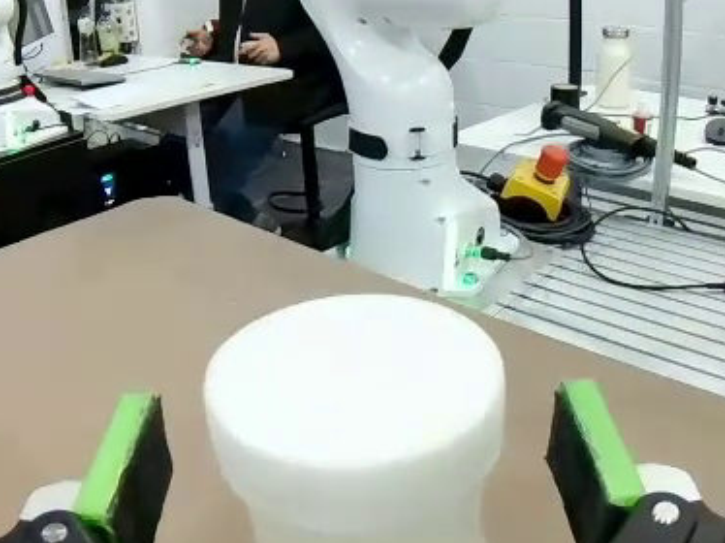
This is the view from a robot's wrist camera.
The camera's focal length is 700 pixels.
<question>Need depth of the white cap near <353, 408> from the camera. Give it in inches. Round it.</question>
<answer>4 inches.</answer>
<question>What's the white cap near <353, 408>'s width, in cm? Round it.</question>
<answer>5 centimetres.</answer>
